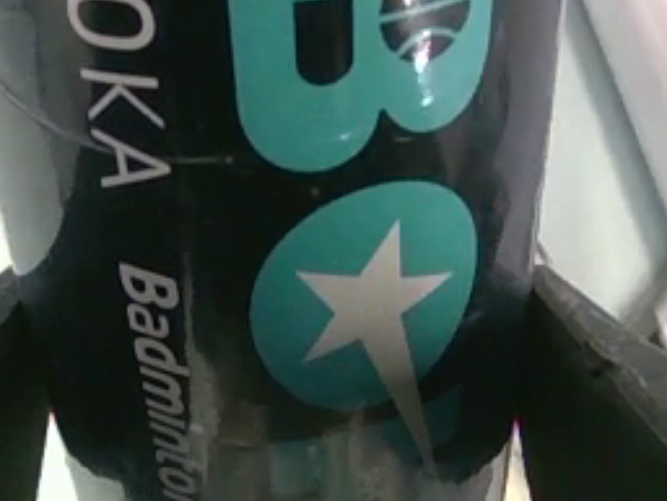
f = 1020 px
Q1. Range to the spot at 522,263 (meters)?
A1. ~0.119 meters

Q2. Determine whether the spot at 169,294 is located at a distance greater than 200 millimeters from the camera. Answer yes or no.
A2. No

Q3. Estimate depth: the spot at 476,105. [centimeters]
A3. ~9.7 centimeters

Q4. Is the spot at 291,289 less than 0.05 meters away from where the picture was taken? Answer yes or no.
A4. No

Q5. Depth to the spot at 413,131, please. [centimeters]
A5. ~9.4 centimeters

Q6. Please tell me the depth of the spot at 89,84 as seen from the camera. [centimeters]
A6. ~9.0 centimeters

